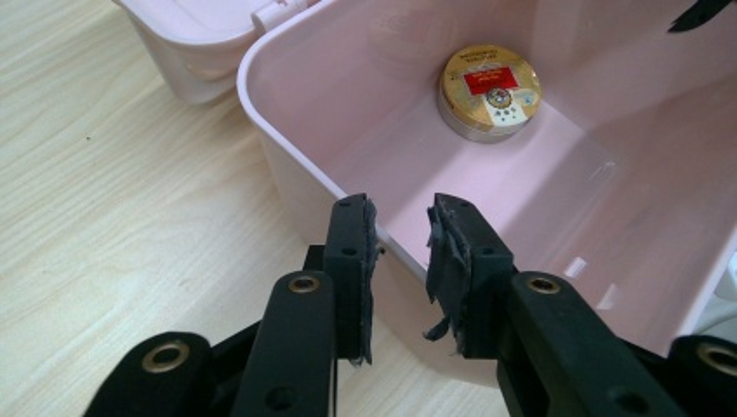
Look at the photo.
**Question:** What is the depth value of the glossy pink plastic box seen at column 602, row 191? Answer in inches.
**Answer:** About 10.4 inches

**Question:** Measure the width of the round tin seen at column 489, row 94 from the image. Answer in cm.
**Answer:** About 6.8 centimetres

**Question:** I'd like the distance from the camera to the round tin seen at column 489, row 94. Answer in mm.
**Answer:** About 257 millimetres

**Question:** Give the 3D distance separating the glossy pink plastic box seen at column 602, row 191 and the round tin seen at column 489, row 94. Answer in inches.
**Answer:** About 4.2 inches

